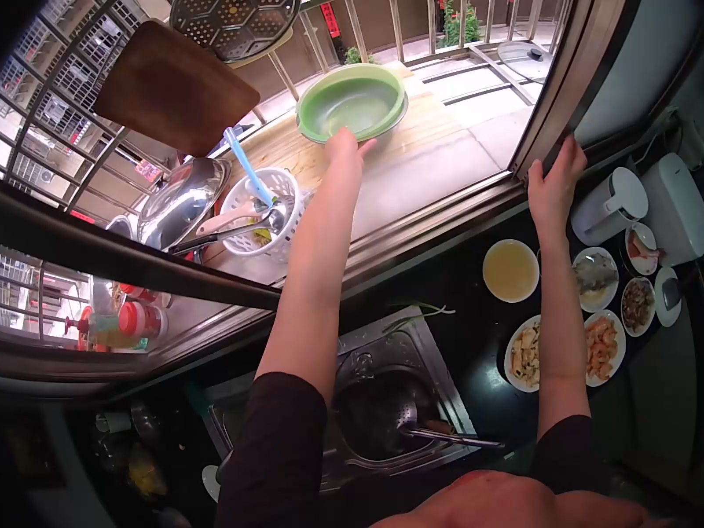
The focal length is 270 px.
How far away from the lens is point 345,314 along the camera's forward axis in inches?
27.20

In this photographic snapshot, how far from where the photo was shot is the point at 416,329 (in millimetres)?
642

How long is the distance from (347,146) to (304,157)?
272mm

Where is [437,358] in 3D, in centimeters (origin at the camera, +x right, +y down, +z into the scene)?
(20.4, 22.9, 60.4)

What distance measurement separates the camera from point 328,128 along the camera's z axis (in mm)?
593

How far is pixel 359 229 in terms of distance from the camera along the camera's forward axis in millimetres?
532

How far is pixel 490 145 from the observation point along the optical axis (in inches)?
20.70

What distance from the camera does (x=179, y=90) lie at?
0.451m

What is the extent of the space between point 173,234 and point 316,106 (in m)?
0.478

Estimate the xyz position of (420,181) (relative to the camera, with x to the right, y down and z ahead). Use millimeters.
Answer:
(139, -169, 523)

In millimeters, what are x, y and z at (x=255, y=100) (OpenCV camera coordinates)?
(-254, -413, 568)

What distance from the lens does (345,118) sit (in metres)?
0.577

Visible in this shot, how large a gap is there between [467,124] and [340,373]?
2.333ft

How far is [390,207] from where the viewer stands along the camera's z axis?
0.523 m

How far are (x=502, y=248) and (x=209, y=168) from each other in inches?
29.80

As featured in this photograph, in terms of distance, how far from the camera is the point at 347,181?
1.207ft
